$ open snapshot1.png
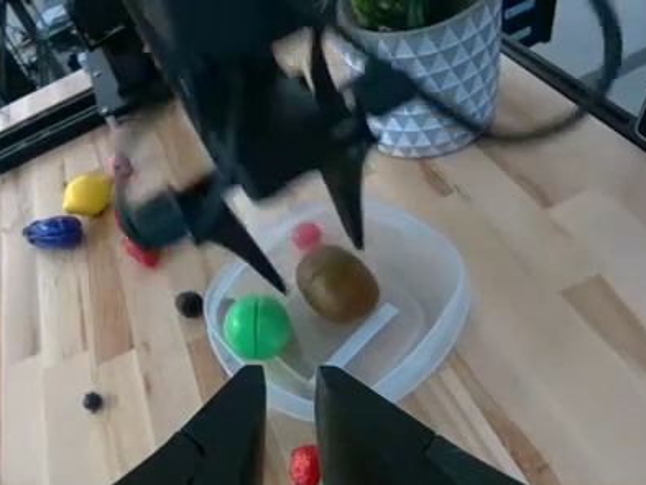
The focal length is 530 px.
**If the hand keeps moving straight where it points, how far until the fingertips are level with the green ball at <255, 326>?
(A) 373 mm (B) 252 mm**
(B) 252 mm

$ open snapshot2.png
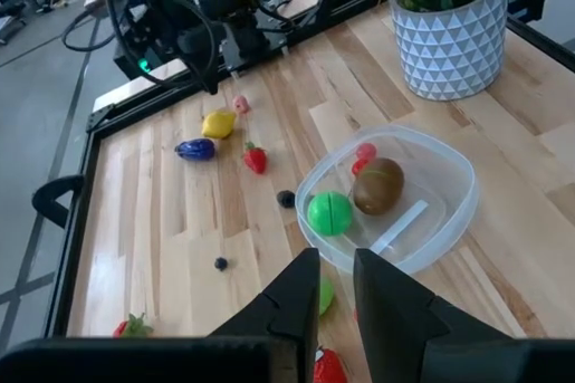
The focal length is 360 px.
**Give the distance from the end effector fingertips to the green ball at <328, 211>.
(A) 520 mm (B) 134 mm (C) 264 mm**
(C) 264 mm

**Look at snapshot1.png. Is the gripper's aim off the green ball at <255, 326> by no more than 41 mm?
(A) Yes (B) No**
(B) No

